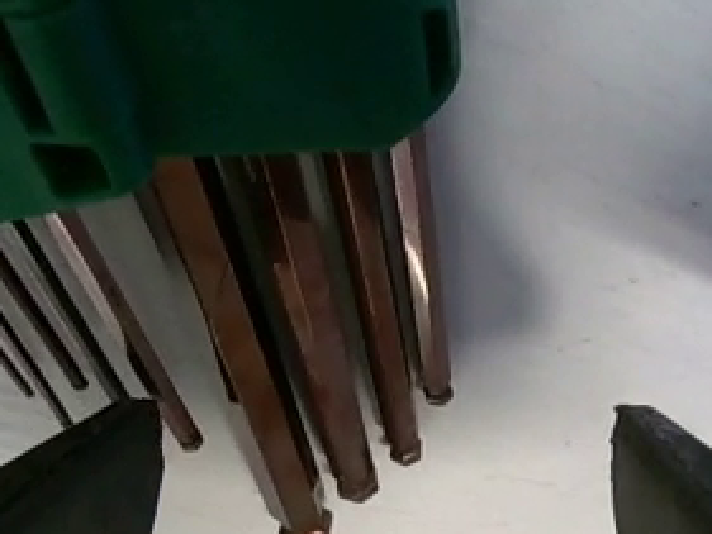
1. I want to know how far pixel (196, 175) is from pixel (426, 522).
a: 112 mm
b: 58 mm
a
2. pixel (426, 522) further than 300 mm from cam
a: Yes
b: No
b
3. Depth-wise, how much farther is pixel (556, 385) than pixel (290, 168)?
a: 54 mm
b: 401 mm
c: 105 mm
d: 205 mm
a
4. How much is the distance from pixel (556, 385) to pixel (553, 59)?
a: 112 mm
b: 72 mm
b
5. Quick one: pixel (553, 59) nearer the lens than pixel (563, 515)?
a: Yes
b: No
a
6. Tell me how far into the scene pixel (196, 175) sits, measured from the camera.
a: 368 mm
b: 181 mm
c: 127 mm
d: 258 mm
c
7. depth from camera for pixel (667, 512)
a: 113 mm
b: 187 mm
a
